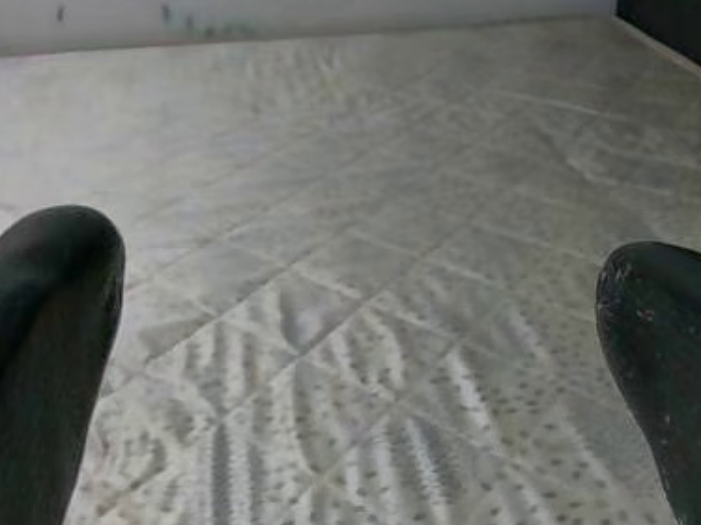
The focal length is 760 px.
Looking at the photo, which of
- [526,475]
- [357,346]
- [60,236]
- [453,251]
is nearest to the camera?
[60,236]

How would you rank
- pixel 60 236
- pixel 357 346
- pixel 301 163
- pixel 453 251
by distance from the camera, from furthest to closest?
pixel 301 163 > pixel 453 251 > pixel 357 346 > pixel 60 236

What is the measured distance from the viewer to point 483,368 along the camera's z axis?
2.079ft

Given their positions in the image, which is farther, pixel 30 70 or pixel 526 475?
pixel 30 70

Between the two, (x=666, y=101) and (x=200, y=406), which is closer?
(x=200, y=406)

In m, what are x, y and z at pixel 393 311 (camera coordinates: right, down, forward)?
(0.038, 0.043, 0.695)

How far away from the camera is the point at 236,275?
74.0cm

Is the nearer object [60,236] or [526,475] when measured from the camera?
[60,236]

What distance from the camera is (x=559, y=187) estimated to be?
88.7cm

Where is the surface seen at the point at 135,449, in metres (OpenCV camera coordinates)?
(-0.158, 0.137, 0.561)

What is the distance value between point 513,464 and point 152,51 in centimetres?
98.6

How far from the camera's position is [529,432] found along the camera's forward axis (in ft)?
1.898

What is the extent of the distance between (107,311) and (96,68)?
3.981 feet

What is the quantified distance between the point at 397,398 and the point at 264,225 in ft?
0.938

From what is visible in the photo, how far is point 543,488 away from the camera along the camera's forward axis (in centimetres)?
53.7

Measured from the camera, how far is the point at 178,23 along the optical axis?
1.295m

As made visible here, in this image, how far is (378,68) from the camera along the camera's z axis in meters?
1.200

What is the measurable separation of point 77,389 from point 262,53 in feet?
4.045

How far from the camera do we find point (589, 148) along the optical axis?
3.179 ft

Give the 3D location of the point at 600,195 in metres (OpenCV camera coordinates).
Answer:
(0.283, -0.077, 0.876)

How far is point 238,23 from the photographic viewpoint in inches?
51.63

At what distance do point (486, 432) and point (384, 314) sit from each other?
156mm

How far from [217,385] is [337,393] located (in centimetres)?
9.6
